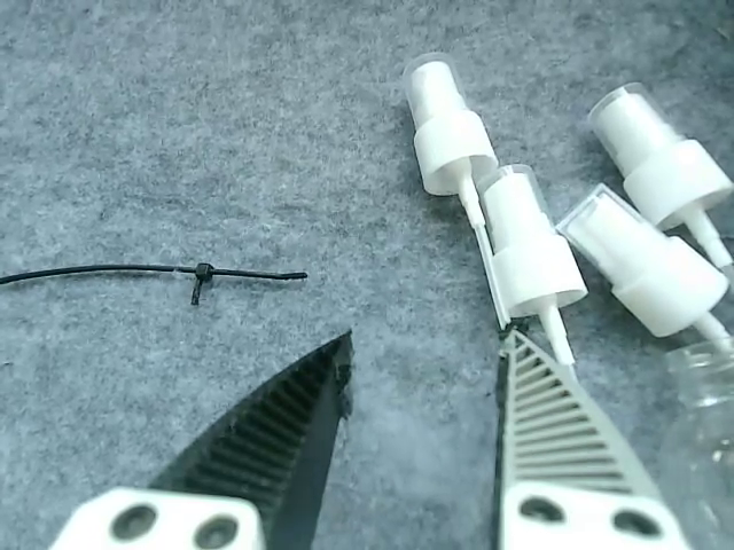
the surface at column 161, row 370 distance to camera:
6.6 in
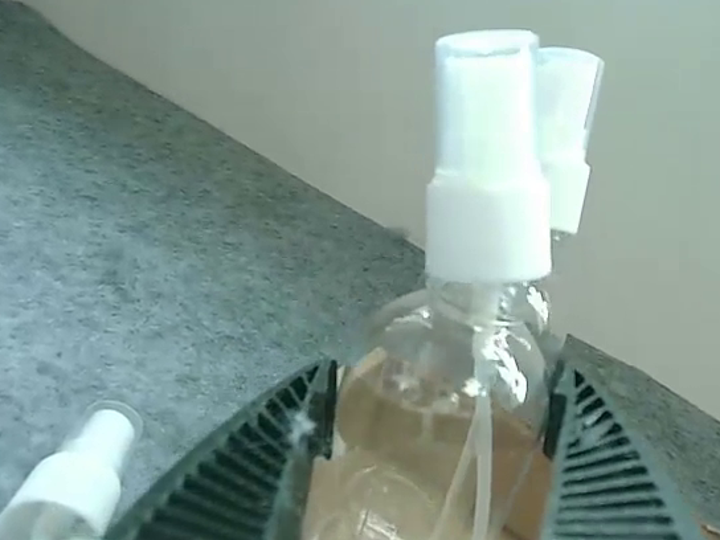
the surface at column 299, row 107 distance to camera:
16.6 in
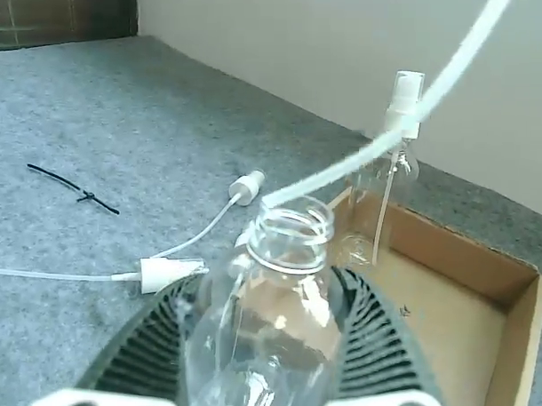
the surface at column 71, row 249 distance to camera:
11.6 in
